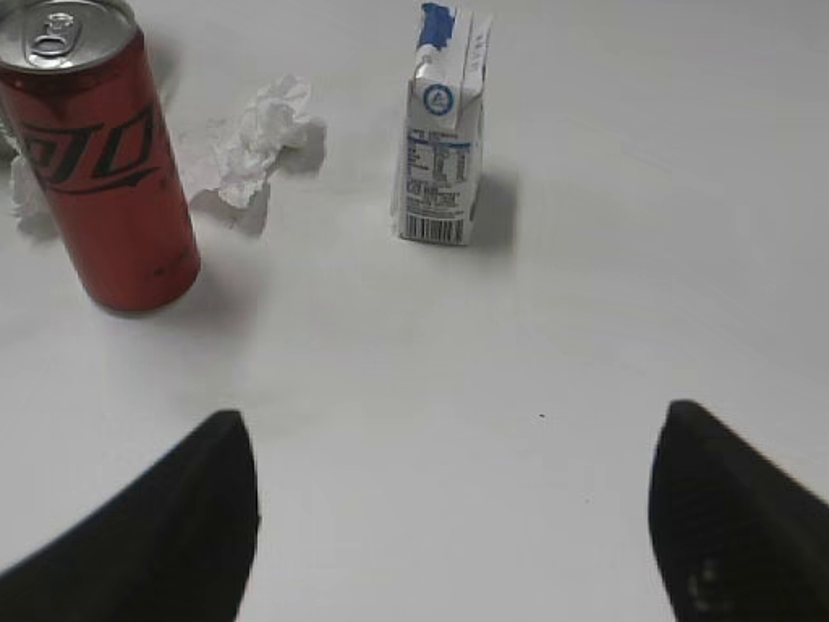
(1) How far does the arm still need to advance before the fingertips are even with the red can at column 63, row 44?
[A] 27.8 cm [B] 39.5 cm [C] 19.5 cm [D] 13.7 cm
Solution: C
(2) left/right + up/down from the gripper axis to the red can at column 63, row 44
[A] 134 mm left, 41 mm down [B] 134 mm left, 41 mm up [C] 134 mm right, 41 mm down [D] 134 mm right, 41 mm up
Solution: B
